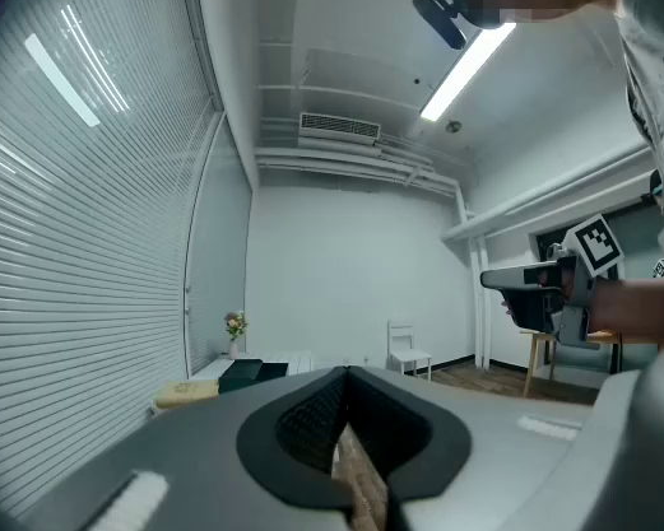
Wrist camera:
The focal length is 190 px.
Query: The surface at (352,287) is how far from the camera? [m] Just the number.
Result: 2.39
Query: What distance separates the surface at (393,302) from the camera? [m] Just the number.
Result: 2.45
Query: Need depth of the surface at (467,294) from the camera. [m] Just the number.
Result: 2.72
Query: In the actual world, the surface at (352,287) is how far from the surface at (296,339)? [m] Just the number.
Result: 0.93
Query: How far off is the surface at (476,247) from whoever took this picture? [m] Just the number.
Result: 2.50
